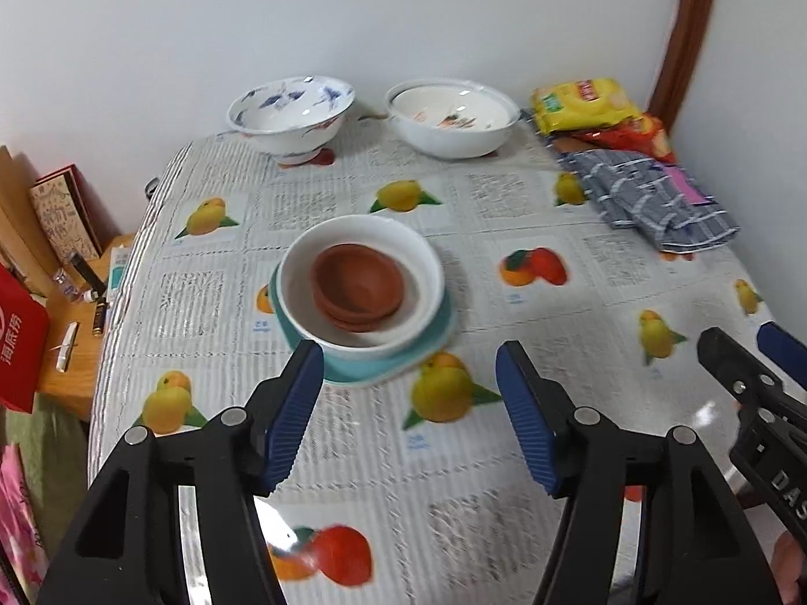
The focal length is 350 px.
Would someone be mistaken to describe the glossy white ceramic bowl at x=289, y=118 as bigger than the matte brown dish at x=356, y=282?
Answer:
No
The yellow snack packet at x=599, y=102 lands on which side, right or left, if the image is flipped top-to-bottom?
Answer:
Right
